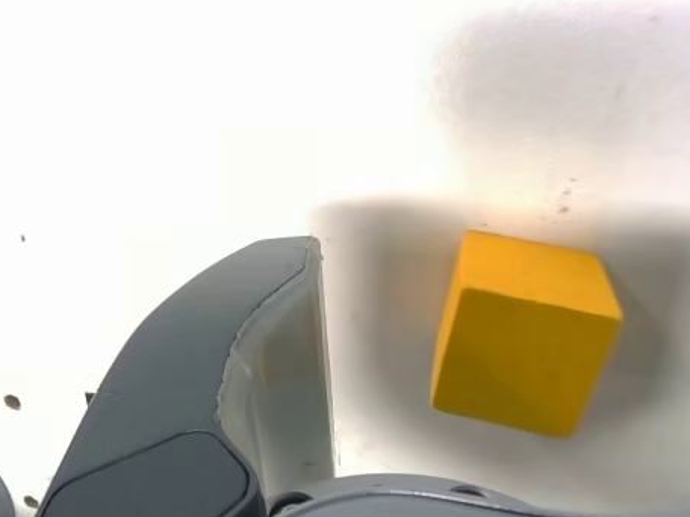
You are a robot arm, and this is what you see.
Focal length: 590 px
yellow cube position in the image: [525, 331]
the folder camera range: folder not visible
